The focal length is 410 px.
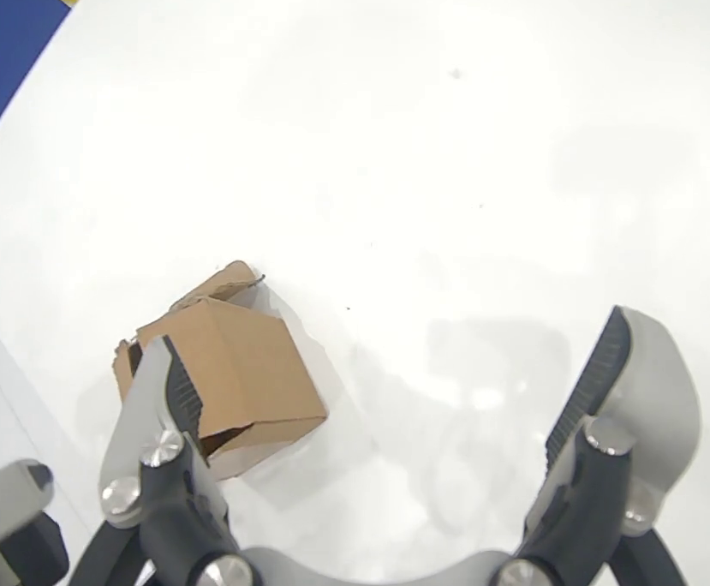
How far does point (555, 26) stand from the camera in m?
0.278

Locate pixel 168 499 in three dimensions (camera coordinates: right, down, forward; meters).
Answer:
(-0.033, 0.037, 0.072)

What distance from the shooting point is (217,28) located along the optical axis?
40.0 cm

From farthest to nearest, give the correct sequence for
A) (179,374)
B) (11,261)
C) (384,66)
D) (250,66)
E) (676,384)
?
(11,261)
(250,66)
(384,66)
(179,374)
(676,384)

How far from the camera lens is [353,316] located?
10.93 inches

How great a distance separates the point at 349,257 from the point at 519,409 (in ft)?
0.482

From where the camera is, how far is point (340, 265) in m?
0.290

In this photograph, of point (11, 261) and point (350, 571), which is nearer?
point (350, 571)

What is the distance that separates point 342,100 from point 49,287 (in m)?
0.332

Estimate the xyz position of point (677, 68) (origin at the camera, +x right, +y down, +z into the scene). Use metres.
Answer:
(0.202, -0.140, 0.243)

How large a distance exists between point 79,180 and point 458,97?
1.241ft

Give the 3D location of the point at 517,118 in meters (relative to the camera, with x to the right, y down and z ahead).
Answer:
(0.111, -0.117, 0.271)

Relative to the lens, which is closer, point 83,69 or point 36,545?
point 36,545

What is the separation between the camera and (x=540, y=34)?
0.919 ft

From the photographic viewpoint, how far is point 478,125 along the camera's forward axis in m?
0.280

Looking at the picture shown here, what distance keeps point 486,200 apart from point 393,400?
14.2 centimetres

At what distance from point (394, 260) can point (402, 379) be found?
7.9 centimetres

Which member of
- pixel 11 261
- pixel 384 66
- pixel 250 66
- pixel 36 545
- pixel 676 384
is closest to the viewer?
pixel 676 384

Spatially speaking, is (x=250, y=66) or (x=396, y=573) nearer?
(x=396, y=573)

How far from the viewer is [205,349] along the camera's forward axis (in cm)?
21.2

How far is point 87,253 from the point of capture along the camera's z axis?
1.278ft

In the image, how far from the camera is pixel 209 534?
0.066 metres

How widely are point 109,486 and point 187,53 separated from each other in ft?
1.450
